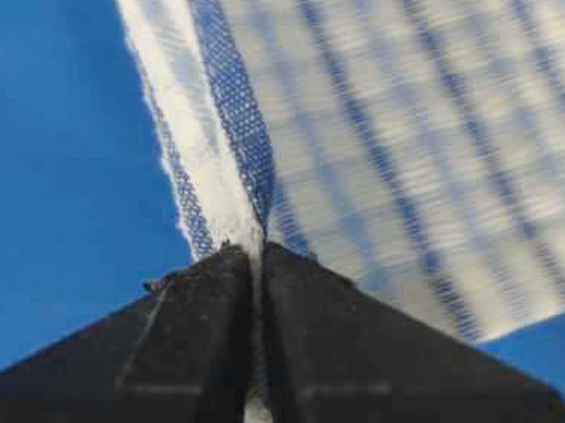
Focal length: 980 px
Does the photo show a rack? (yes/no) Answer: no
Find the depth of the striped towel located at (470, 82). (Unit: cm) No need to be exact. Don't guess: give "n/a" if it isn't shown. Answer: around 24 centimetres
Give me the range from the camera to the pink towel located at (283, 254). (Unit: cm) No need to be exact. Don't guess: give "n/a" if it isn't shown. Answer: n/a
